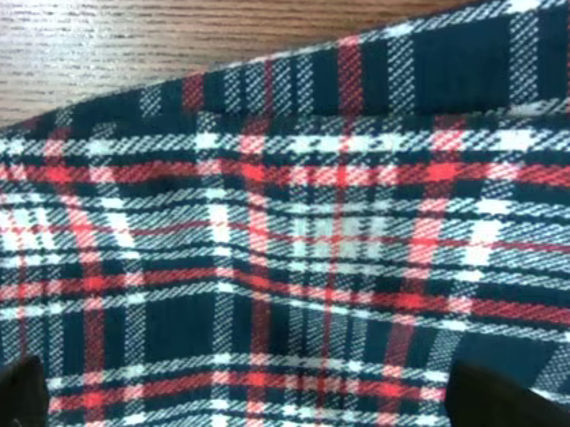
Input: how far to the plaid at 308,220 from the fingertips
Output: 2.0in
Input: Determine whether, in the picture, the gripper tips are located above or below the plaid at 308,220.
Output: below
